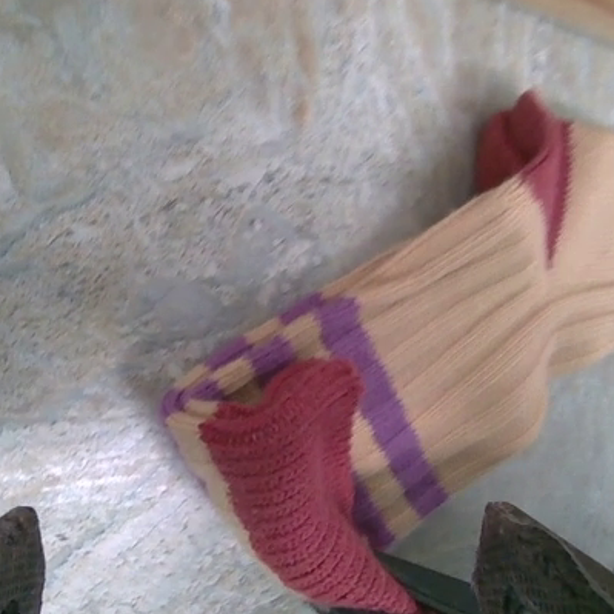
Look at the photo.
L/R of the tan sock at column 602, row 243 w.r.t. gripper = right
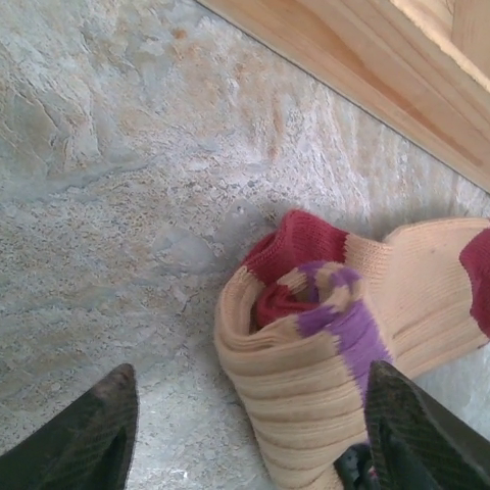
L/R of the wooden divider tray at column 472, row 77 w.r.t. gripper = right
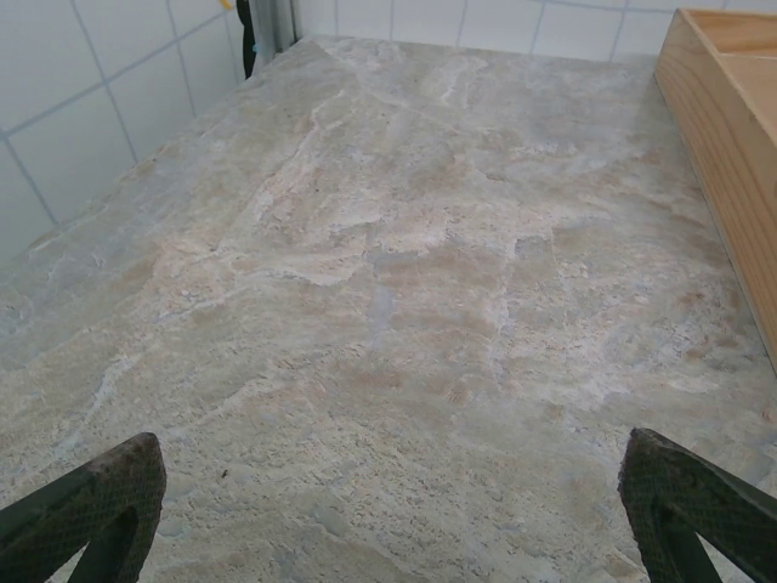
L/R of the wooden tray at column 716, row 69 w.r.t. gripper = right
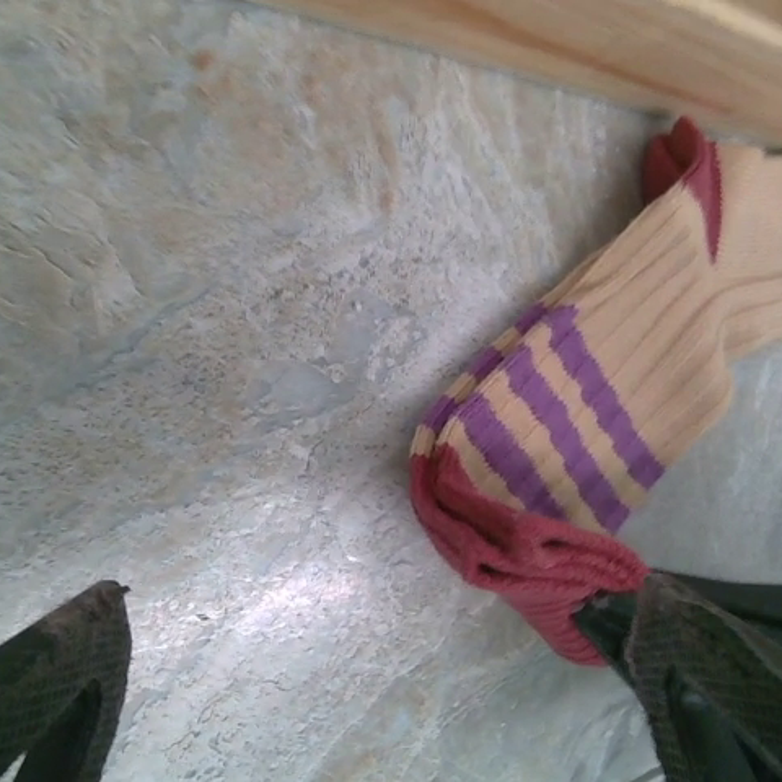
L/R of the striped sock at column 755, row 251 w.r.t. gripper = right
